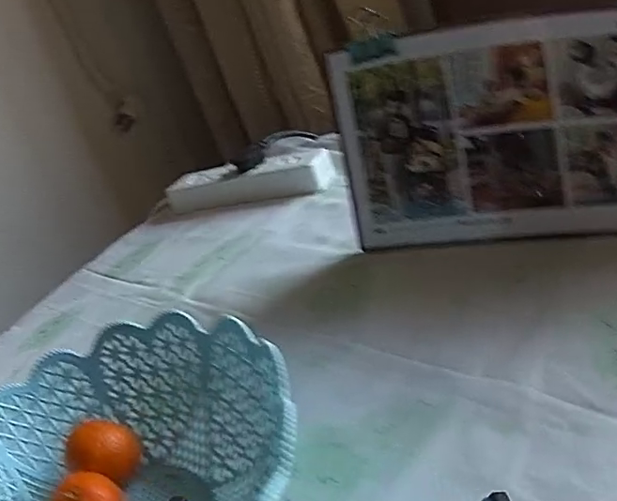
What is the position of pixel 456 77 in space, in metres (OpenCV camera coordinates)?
(0.092, -0.114, 0.351)

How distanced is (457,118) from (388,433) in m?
0.210

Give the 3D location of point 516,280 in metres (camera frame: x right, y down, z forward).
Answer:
(0.120, 0.015, 0.321)

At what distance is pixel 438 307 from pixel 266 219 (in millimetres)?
236

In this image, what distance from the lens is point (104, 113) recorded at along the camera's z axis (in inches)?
34.78

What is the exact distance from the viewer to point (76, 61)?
2.757 feet

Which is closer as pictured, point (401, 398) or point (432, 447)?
point (432, 447)

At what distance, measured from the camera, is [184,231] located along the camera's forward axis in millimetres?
569

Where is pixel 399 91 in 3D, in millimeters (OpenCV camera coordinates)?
(58, -107, 370)

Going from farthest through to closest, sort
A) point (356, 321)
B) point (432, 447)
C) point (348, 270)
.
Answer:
point (348, 270) → point (356, 321) → point (432, 447)

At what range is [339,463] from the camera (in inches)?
9.52

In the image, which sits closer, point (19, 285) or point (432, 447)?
point (432, 447)

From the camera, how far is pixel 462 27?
342mm

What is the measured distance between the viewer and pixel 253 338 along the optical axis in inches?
9.86

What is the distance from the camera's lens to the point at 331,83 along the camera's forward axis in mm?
390

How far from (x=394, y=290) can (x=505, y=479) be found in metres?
0.164

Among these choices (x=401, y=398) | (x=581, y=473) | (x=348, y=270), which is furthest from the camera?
(x=348, y=270)

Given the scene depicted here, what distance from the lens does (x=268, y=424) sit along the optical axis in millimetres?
233

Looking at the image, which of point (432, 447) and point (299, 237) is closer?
point (432, 447)

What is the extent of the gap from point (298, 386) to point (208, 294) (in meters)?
0.154

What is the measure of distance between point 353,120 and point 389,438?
0.225 m

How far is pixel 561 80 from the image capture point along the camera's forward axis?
1.059ft

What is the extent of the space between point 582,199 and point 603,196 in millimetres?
14
